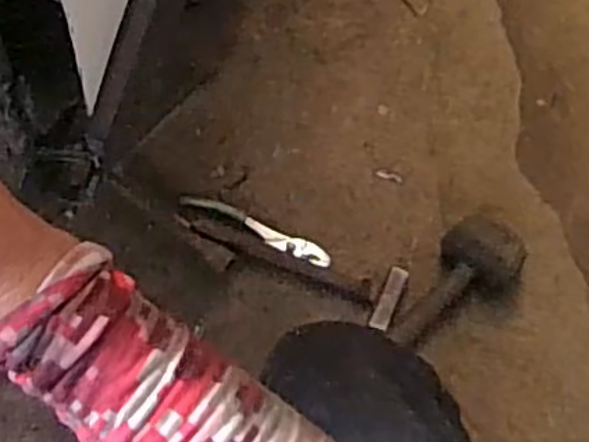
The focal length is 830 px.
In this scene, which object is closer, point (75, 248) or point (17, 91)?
point (75, 248)

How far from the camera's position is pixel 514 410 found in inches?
36.59

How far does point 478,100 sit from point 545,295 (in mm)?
287

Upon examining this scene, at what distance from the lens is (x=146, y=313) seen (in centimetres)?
31.8

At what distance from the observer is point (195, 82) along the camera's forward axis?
43.93 inches

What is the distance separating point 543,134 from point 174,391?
92.0cm

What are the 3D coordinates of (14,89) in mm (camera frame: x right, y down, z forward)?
(-190, -89, 551)

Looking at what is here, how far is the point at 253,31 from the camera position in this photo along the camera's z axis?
117.1cm

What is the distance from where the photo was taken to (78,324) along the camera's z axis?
29.6 centimetres

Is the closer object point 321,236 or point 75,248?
point 75,248

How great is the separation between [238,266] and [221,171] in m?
0.142

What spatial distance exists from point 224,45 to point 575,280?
55.2 centimetres

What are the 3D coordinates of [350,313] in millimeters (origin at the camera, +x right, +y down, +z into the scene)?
(66, 109, 981)

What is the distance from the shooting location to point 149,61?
42.01 inches

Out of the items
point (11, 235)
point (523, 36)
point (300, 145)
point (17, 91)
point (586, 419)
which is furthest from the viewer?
point (523, 36)

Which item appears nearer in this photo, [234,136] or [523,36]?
[234,136]

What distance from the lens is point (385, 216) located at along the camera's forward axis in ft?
3.390

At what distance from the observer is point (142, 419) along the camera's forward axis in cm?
30.5

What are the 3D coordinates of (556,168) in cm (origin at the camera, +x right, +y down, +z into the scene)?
(34.1, -6.8, 110.5)

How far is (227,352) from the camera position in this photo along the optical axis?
3.164 feet

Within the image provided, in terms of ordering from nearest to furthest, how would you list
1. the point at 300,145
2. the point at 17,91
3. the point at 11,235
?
the point at 11,235 < the point at 17,91 < the point at 300,145

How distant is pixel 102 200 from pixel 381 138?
36.9 centimetres

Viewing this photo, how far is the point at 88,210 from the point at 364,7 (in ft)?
1.634
